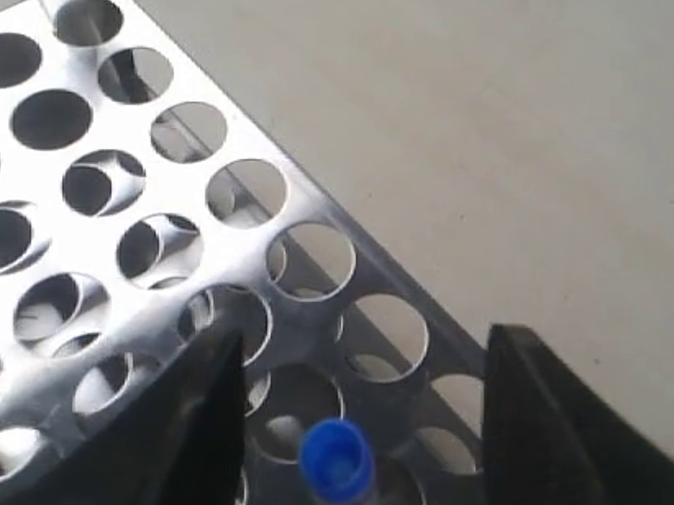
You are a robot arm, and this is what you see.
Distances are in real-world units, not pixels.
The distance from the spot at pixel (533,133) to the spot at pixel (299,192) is 16cm.
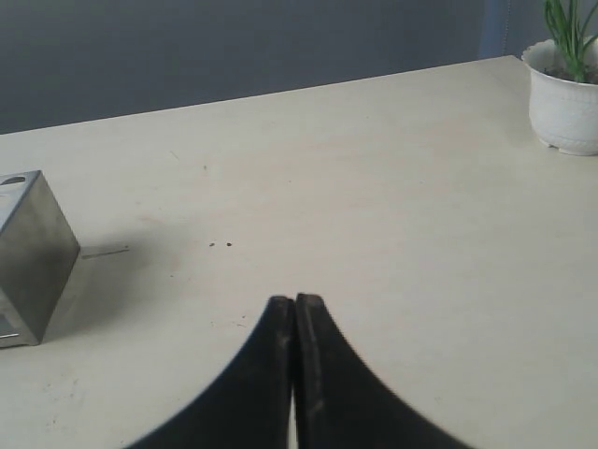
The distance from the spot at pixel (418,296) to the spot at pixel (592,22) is 48cm.
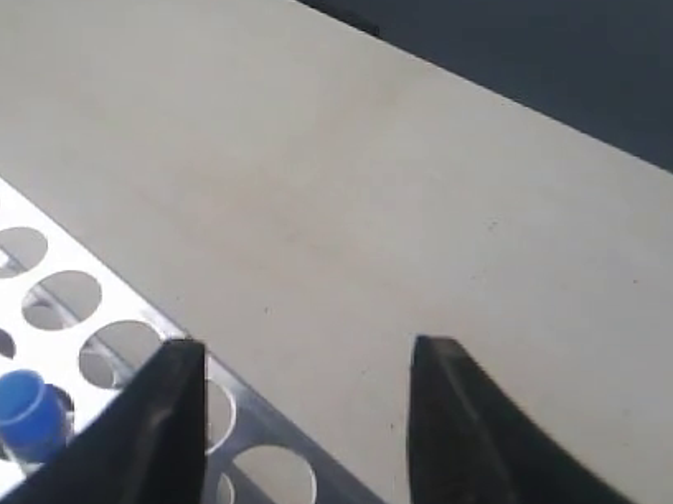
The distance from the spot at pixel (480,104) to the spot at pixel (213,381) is 30cm.
